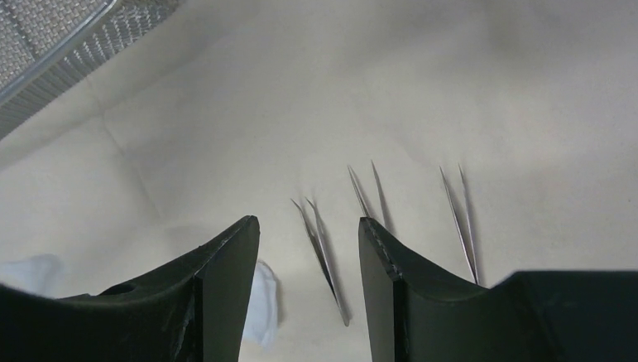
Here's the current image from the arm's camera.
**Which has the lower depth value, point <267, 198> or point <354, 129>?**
point <354, 129>

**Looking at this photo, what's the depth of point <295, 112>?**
25.4 cm

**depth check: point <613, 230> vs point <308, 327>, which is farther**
point <308, 327>

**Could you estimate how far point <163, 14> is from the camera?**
24.8 cm

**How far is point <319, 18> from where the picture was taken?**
22.8 cm

